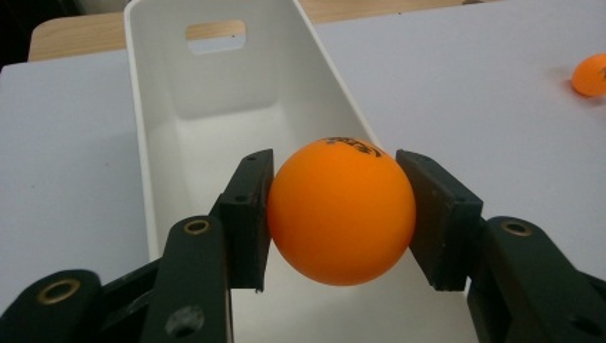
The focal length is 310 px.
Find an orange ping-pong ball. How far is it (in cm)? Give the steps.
Position in the image: (342, 210)
Edges: (267, 211), (415, 211)
Size in the image = 415 - 267 = 148 px
Real size: about 4.0 cm
Depth = focal length * real size / size in the image = 310 * 4.0 / 148 = 8.4 cm
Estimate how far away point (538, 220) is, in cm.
23.3
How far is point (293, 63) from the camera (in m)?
0.216
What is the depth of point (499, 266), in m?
0.063
